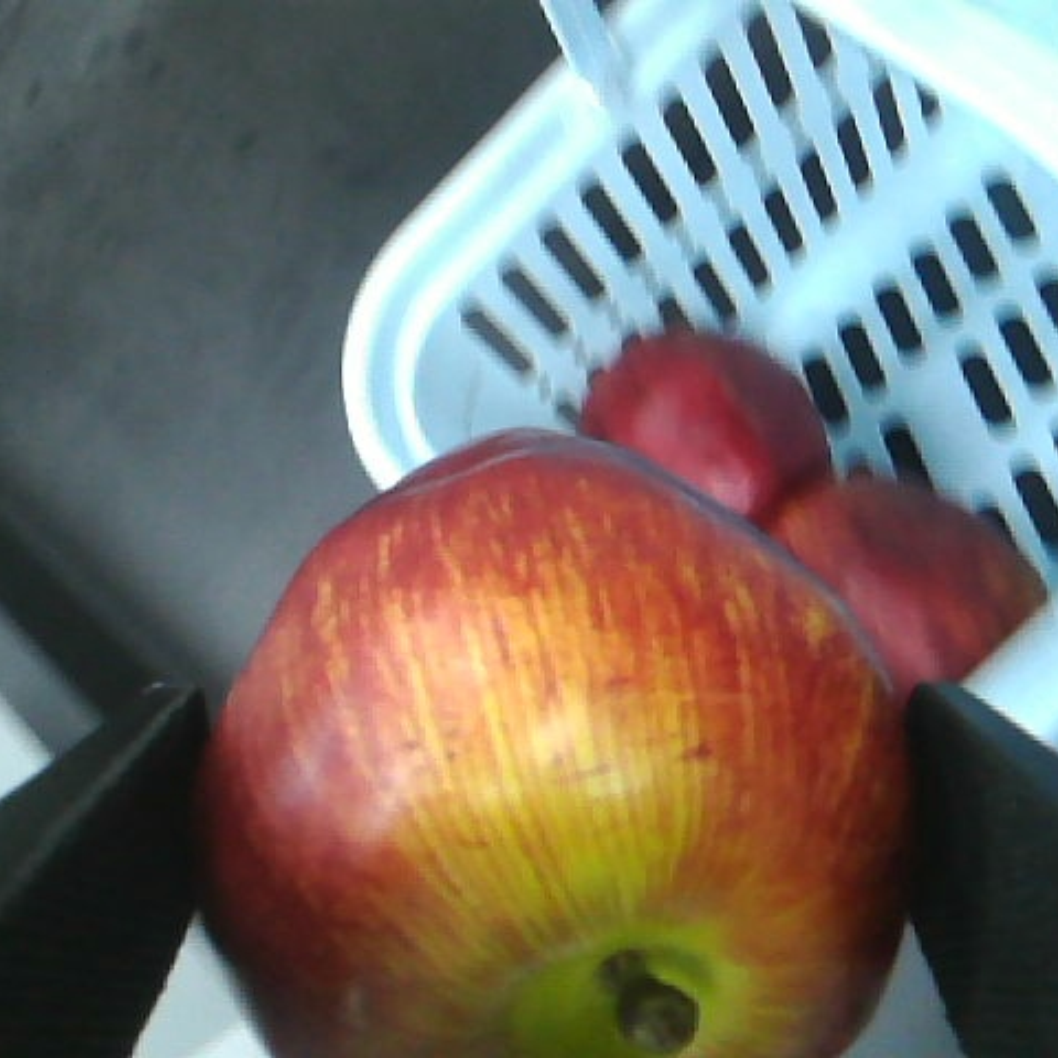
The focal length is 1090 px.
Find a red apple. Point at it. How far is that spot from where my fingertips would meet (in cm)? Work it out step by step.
Where the fingertips would meet: at (554, 783), depth ≈ 12.0 cm
Red apple: at (558, 761), depth ≈ 9.2 cm
Forward = object depth − fingertip depth = 9.2 − 12.0 = -2.8 cm
Right of the fingertips ≈ 0.0 cm
Down from the fingertips ≈ -0.9 cm
Total distance = √(forward² + right² + down²) = √((-2.8)² + 0.0² + (-0.9)²) = 2.9 cm
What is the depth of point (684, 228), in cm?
33.6
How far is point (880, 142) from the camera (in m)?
0.361
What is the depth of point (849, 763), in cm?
10.1
